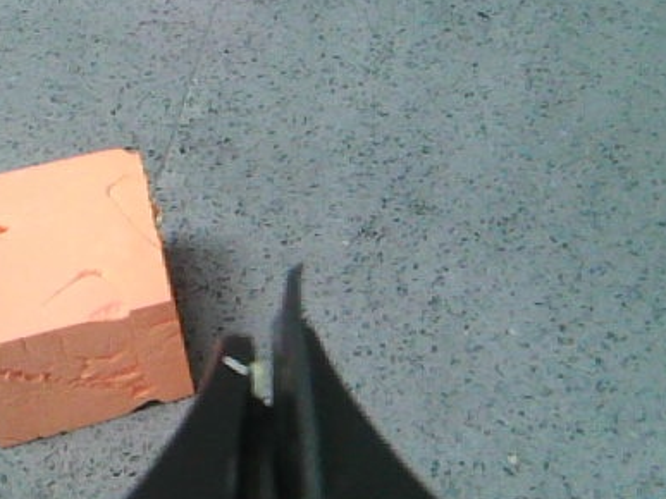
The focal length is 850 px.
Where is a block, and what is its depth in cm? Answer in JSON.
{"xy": [59, 336], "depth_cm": 22.8}
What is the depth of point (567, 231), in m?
0.308
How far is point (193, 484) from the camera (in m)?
0.077
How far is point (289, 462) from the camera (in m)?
0.086
